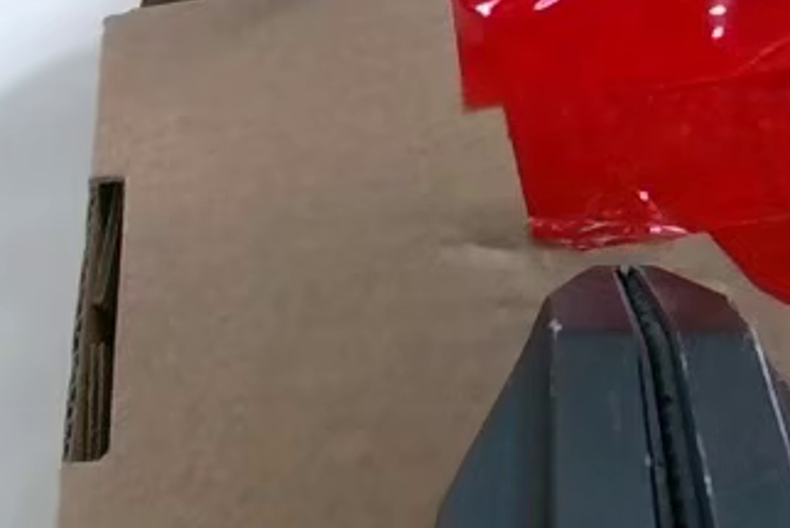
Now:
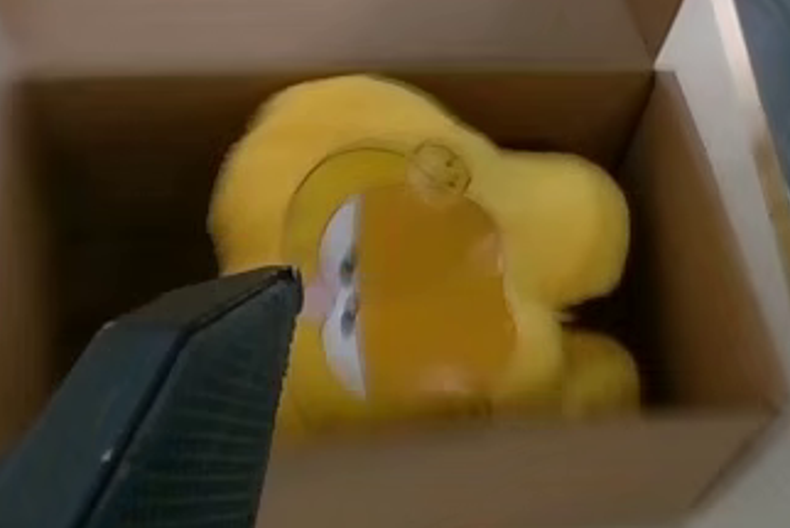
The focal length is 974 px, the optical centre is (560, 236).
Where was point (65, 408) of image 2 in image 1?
on the gripper
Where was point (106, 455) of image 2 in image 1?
on the gripper
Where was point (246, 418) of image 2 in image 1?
on the gripper
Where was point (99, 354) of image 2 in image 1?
on the gripper
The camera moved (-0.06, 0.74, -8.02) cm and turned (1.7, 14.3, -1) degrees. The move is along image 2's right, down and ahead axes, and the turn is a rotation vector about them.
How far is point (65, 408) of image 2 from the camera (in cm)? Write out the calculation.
Same point in image 1: it moves with the camera, so can't triangulate
Depth by eye ≈ 6.7 cm
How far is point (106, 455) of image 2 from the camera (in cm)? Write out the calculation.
Same point in image 1: it moves with the camera, so can't triangulate
Depth by eye ≈ 6.2 cm
